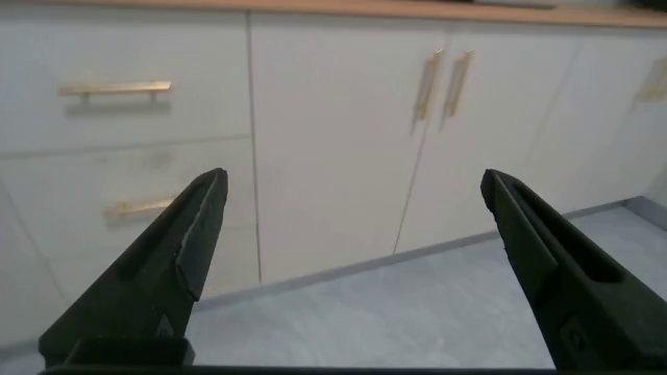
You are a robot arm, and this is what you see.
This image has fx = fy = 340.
The handle near 115,91 is it farther from camera than pixel 248,84? No.
Now determine: pixel 461,222 or pixel 462,349, which is farther from the camera? Pixel 461,222.
Is it pixel 40,303 or pixel 588,130 that's closer to the camera? Pixel 40,303.
Q: distance between pixel 248,84 and the handle near 115,91? Roughly is fine. Spell it out. Twenty-two centimetres.
Quick one: depth of pixel 509,311? Roughly is fine. Spell it out. One hundred six centimetres.
